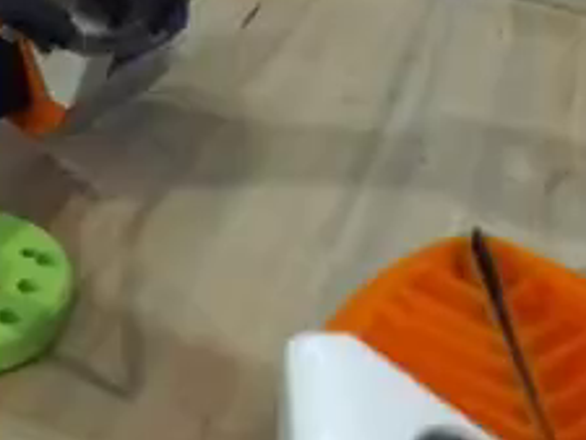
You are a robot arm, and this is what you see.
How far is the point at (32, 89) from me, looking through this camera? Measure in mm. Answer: 470 millimeters
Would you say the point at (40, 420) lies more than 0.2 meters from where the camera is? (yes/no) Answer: yes
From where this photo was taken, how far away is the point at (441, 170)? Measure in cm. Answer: 56.6 centimeters
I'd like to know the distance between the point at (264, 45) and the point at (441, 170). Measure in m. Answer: 0.169 meters
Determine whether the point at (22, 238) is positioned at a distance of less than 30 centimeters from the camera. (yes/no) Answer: no
